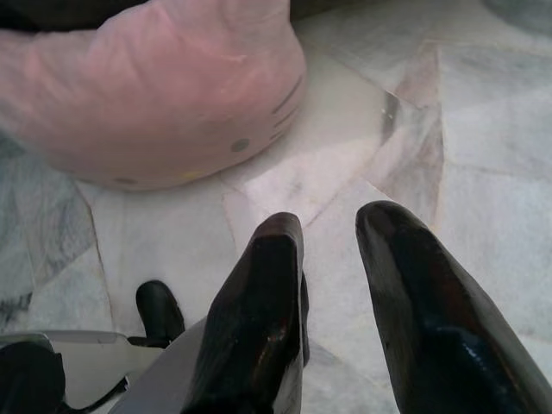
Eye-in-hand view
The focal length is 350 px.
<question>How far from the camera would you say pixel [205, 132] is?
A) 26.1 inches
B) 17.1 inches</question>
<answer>B)</answer>
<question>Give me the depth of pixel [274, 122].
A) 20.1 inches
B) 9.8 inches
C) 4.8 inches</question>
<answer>A)</answer>
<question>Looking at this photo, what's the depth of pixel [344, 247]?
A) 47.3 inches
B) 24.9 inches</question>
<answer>B)</answer>
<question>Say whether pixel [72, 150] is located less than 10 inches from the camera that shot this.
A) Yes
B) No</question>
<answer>B)</answer>
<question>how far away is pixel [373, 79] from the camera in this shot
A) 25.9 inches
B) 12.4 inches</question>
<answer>A)</answer>
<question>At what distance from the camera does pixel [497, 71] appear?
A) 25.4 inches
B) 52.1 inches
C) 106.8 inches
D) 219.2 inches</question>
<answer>A)</answer>
